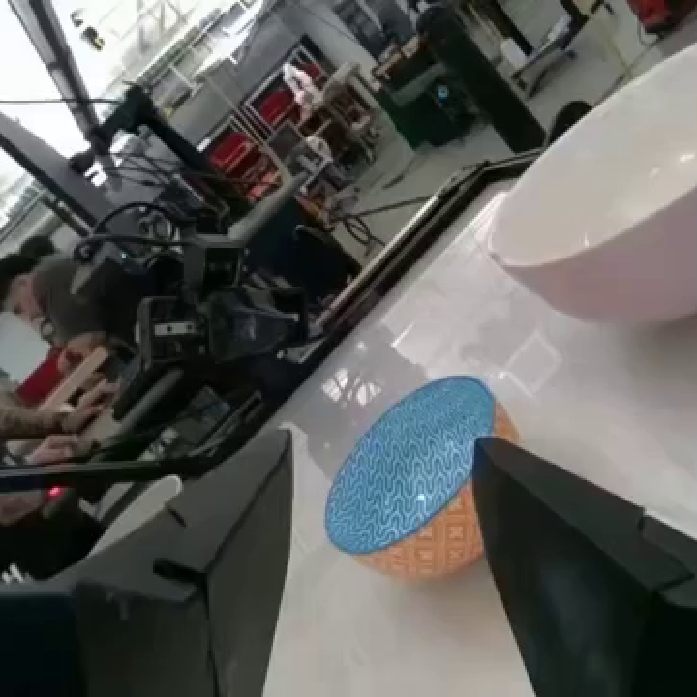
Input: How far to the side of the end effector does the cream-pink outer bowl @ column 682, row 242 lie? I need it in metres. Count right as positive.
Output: 0.148
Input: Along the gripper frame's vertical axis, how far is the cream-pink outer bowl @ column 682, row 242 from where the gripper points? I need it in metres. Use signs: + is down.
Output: -0.003
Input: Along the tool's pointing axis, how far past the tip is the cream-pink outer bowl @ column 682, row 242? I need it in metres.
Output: 0.184
